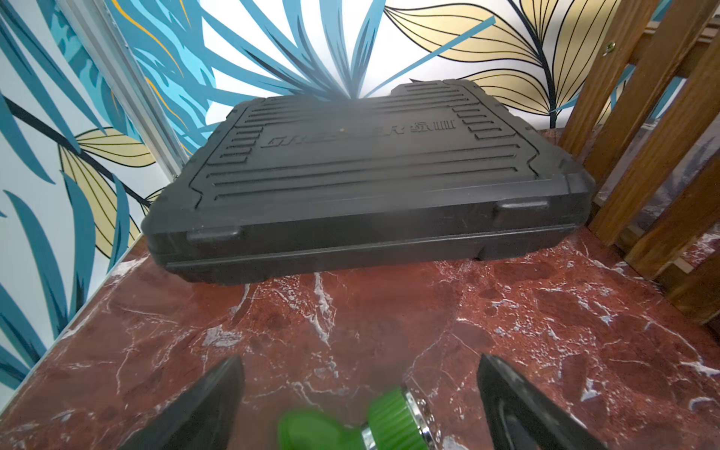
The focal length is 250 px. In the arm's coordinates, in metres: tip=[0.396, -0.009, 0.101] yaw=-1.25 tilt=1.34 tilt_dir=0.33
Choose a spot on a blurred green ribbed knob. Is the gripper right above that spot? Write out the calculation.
Blurred green ribbed knob: pixel (389, 412)
Spot straight below the gripper: (364, 416)
Error right in the image ≈ 0.013 m
Error up in the image ≈ 0.001 m
Image right, in the arm's axes = (cos(yaw), sin(yaw)) = (cos(-1.25), sin(-1.25)) = (0.315, -0.949)
Image up, in the arm's axes = (-sin(yaw), cos(yaw)) = (0.949, 0.315)
Move = error right × image right + error up × image up = 0.013 × (0.315, -0.949) + 0.001 × (0.949, 0.315) = (0.005, -0.012) m
Goal = tip + move = (0.396, -0.009) + (0.005, -0.012) = (0.401, -0.021) m
Length of the move = √(0.005² + (-0.012)²) = 0.013 m
Lined up (within 0.02 m)? 0.013 < 0.02, so yes
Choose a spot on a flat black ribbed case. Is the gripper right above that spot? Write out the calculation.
Flat black ribbed case: pixel (350, 174)
Spot straight below the gripper: (364, 416)
Error right in the image ≈ -0.007 m
Error up in the image ≈ 0.152 m
Image right, in the arm's axes = (cos(yaw), sin(yaw)) = (cos(-1.25), sin(-1.25)) = (0.315, -0.949)
Image up, in the arm's axes = (-sin(yaw), cos(yaw)) = (0.949, 0.315)
Move = error right × image right + error up × image up = -0.007 × (0.315, -0.949) + 0.152 × (0.949, 0.315) = (0.142, 0.055) m
Goal = tip + move = (0.396, -0.009) + (0.142, 0.055) = (0.538, 0.046) m
Length of the move = √(0.142² + 0.055²) = 0.152 m
Lined up (within 0.02 m)? 0.152 ≥ 0.02, so no
